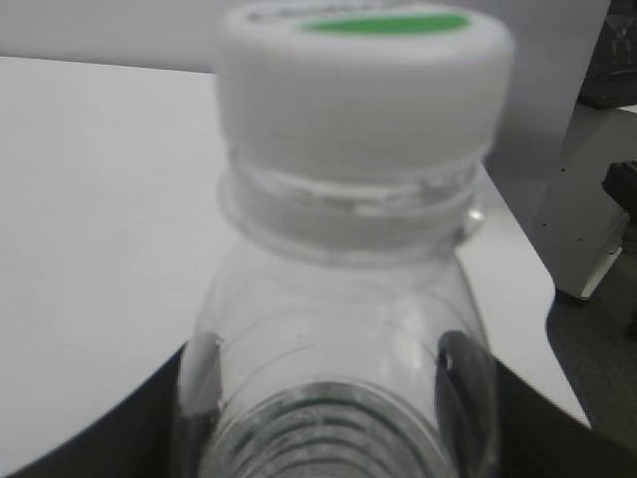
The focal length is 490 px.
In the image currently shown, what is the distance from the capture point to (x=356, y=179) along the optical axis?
418mm

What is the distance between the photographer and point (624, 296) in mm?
1301

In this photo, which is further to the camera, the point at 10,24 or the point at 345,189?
the point at 10,24

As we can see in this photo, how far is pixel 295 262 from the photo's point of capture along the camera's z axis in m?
0.312

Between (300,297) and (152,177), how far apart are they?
173 millimetres

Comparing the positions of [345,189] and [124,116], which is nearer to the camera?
[345,189]

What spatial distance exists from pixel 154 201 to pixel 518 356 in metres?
0.255

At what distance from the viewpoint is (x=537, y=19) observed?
0.548m

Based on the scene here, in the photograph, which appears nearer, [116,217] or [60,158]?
[116,217]

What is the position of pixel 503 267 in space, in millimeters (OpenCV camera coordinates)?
(119, 29, 318)

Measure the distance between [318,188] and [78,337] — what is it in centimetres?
20.8

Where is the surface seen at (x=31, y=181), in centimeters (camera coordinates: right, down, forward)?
(-21.0, -3.0, 36.2)

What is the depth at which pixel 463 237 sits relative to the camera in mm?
348

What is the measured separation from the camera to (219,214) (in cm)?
34.6

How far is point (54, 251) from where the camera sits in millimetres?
296

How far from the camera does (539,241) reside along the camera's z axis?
1199 millimetres

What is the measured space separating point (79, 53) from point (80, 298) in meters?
0.452
